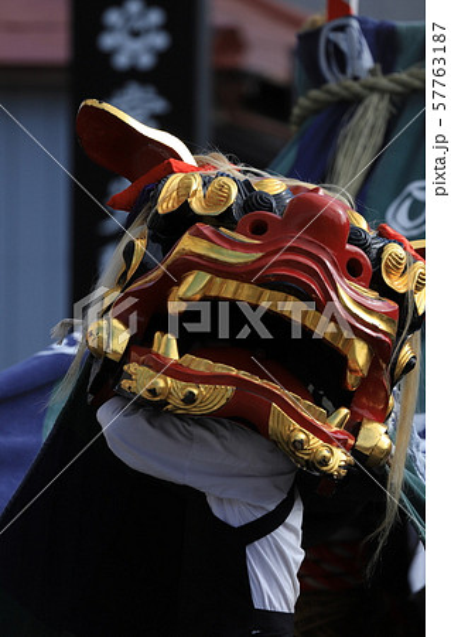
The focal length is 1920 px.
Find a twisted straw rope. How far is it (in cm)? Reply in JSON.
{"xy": [356, 91], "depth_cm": 381.7}
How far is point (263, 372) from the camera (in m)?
2.77
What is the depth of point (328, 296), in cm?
268.3
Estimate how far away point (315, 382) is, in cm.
280.3
